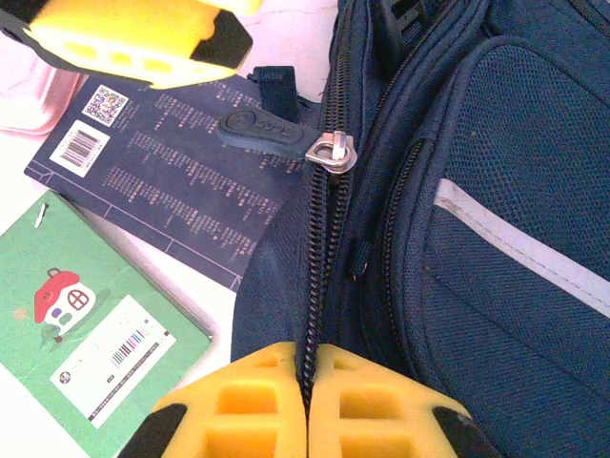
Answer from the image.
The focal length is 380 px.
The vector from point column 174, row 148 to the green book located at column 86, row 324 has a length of 4.9 inches.
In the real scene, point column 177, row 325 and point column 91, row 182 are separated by 4.6 inches, point to point.
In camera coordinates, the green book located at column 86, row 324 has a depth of 8.8 inches.
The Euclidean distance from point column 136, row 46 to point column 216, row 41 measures 1.0 inches.
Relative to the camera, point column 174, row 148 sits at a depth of 10.0 inches.
